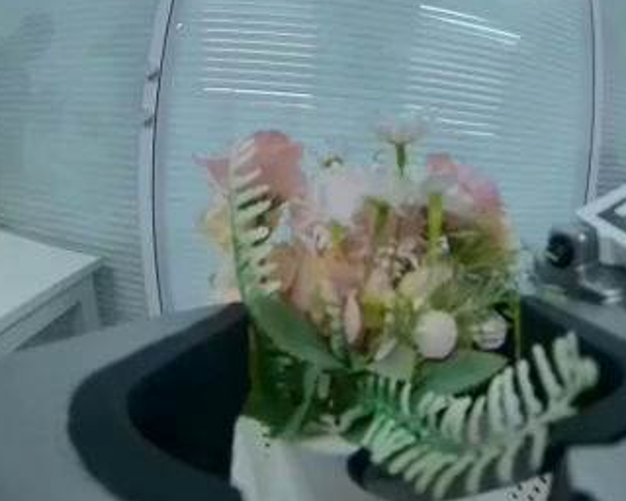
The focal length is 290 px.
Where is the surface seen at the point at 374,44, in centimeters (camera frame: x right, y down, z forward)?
(12.1, -44.1, 51.8)

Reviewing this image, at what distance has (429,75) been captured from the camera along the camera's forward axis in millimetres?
535

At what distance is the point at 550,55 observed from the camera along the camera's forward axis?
48.2 centimetres

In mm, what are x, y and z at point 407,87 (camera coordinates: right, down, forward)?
(202, -353, 549)

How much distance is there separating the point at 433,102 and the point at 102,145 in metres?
0.77

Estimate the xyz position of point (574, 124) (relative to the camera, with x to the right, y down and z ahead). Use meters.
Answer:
(0.697, -0.299, 0.543)

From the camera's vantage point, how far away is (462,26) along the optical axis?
483 millimetres

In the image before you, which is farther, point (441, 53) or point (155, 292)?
point (155, 292)

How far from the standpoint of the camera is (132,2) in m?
0.49

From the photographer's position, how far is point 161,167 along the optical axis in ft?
2.08

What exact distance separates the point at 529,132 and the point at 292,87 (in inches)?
23.45

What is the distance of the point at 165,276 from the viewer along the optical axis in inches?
28.66

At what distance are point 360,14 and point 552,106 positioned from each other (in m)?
0.55

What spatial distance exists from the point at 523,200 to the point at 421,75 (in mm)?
421

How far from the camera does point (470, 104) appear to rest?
0.55 m

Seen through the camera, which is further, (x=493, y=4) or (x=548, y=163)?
(x=548, y=163)

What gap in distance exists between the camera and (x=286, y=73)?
55.3 centimetres

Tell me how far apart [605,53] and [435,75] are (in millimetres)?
585

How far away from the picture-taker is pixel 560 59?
0.48 metres

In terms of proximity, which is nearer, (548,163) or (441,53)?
(441,53)

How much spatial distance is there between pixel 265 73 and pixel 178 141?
24.5 centimetres
